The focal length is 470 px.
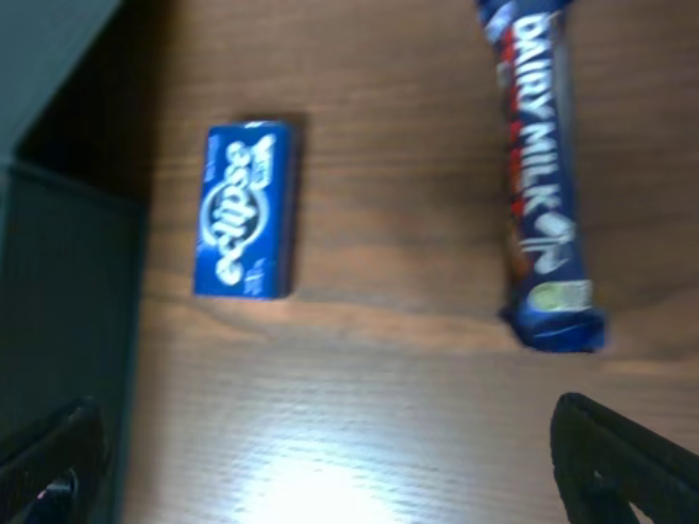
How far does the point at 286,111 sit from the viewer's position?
0.226 metres

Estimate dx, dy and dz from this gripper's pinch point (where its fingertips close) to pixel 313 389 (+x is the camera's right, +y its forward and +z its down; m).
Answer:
(-0.010, 0.115, 0.022)

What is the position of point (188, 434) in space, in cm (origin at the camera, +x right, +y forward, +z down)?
(-7.7, 22.1, 8.2)

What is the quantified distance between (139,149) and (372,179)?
0.416 ft

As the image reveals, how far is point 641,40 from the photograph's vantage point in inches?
7.70

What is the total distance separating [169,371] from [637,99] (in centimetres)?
23.7

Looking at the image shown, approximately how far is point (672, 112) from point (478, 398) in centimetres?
13.5

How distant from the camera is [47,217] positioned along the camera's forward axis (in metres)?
0.177

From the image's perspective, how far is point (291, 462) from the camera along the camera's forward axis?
0.685 ft

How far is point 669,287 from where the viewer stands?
18.4 cm

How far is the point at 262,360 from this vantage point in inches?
8.52

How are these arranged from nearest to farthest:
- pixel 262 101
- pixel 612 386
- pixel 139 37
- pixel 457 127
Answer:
pixel 612 386 → pixel 457 127 → pixel 262 101 → pixel 139 37

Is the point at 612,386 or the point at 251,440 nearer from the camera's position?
the point at 612,386

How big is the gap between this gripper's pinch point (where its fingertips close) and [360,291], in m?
0.117

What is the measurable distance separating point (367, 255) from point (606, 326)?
0.321 ft

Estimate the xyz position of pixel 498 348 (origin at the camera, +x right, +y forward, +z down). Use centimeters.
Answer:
(6.0, 19.5, 3.5)

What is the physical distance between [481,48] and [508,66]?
3.3 cm

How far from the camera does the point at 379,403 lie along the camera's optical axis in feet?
0.667

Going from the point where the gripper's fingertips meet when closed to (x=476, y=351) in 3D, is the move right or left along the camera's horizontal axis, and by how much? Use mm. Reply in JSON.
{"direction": "right", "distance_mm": 58}

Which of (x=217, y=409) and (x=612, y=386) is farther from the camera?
(x=217, y=409)

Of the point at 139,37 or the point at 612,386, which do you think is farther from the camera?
the point at 139,37

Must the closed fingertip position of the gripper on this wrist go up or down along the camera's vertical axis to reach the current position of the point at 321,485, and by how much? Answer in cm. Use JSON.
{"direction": "down", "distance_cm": 6.3}

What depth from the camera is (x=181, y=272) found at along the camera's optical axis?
9.06 inches

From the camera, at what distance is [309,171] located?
221 millimetres

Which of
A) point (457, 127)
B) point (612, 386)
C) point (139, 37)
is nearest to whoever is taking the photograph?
point (612, 386)

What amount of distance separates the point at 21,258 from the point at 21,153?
3.8 centimetres

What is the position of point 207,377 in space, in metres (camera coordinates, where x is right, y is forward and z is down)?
(-0.068, 0.221, 0.055)
